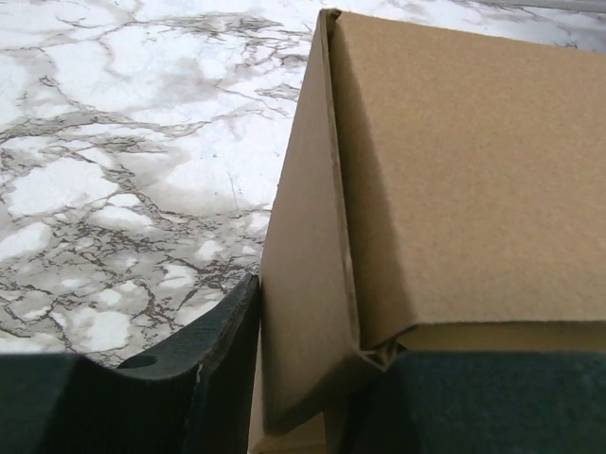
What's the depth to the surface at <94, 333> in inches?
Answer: I'd estimate 8.1 inches.
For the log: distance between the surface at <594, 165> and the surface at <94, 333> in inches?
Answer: Just about 8.5 inches.
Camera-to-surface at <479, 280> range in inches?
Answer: Close to 2.3 inches.
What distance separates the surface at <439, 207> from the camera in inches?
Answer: Approximately 2.6 inches.
